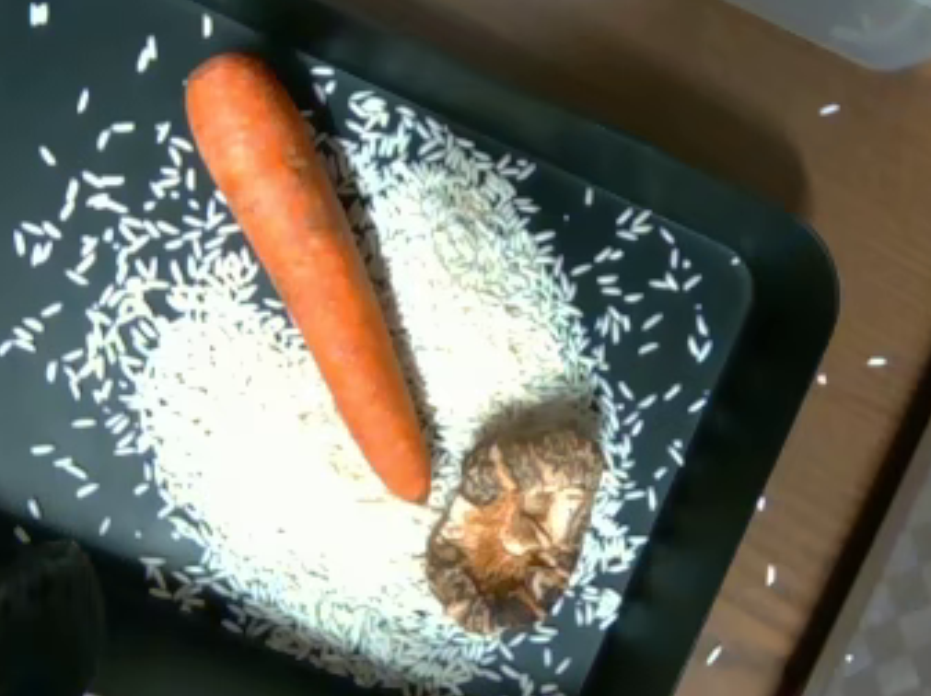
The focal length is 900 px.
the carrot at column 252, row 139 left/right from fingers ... Left by 7.2 cm
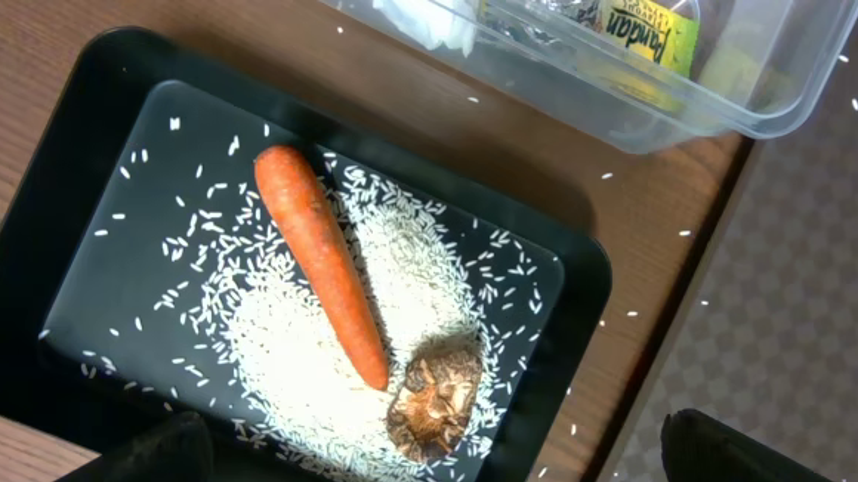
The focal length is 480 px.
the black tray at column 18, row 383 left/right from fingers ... Left by 20.7 cm
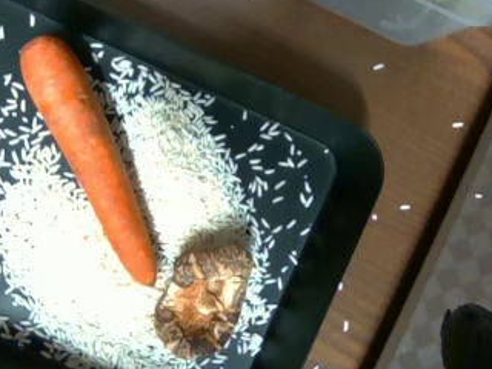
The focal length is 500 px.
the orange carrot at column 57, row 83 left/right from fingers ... Left by 7.2 cm
